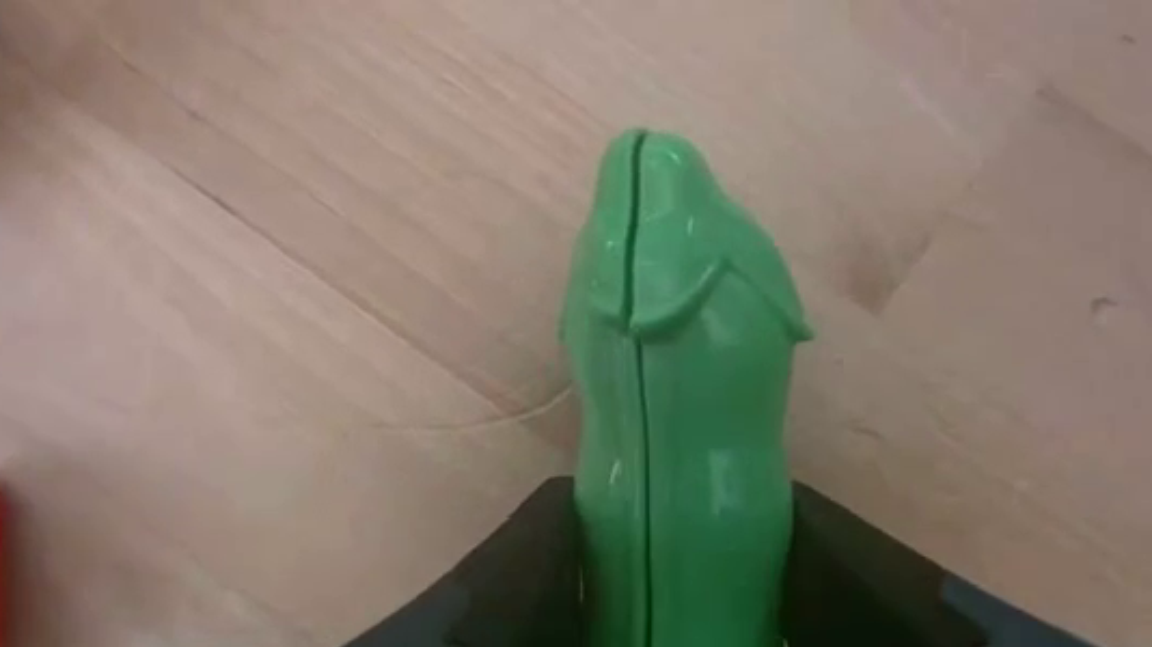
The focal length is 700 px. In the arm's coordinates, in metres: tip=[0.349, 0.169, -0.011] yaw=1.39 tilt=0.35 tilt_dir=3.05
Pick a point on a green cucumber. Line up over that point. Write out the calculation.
Green cucumber: at (676, 451)
Where the gripper would land: (687, 500)
Error right in the image ≈ -0.003 m
Error up in the image ≈ 0.010 m
Image right, in the arm's axes = (cos(yaw), sin(yaw)) = (cos(1.39), sin(1.39)) = (0.180, 0.984)
Image up, in the arm's axes = (-sin(yaw), cos(yaw)) = (-0.984, 0.180)
Move = error right × image right + error up × image up = -0.003 × (0.180, 0.984) + 0.010 × (-0.984, 0.180) = (-0.010, -0.001) m
Target = tip + move = (0.349, 0.169) + (-0.010, -0.001) = (0.339, 0.168) m
Length of the move = √((-0.010)² + (-0.001)²) = 0.010 m
Lined up before moving (within 0.02 m)? 0.010 < 0.02, so yes
